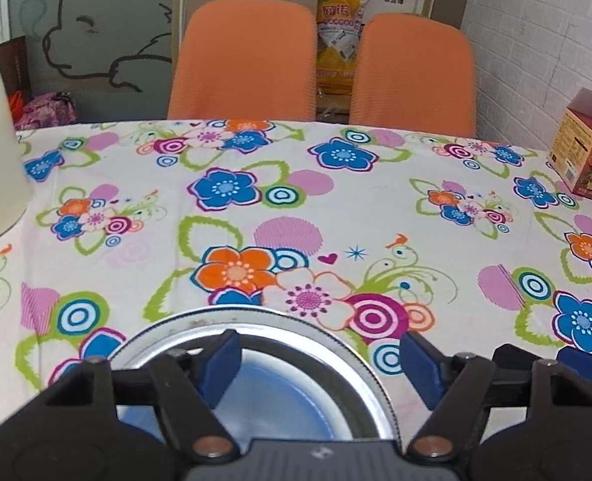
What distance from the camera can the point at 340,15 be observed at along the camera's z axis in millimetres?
1148

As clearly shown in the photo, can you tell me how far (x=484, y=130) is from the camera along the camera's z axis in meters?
1.139

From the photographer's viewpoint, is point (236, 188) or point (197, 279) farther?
point (236, 188)

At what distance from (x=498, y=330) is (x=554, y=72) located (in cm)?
87.3

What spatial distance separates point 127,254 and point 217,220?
0.096 m

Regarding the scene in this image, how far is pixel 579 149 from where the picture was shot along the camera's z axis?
469 millimetres

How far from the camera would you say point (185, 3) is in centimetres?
106.7

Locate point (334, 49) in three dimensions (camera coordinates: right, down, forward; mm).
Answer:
(123, -665, 1182)

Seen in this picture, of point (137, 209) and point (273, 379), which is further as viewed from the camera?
point (137, 209)

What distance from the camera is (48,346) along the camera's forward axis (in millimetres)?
238

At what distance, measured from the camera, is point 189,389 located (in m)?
0.081

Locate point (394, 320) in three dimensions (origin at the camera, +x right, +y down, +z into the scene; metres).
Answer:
(0.078, 0.064, 0.289)

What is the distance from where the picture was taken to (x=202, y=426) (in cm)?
6.6

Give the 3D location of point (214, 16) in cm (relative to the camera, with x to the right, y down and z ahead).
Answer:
(-21.9, -57.1, 82.4)

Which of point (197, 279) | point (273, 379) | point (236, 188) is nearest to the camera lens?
point (273, 379)

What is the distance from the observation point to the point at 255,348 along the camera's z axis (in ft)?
0.614

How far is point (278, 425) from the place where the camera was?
0.535 ft

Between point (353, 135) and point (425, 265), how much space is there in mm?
271

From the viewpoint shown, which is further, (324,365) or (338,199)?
(338,199)

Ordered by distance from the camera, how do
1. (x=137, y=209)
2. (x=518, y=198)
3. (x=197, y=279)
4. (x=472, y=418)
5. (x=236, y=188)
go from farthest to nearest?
(x=518, y=198) → (x=236, y=188) → (x=137, y=209) → (x=197, y=279) → (x=472, y=418)

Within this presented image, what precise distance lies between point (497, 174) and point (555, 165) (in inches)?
6.75

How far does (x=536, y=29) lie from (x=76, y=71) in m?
1.728

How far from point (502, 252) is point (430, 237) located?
8.6 centimetres
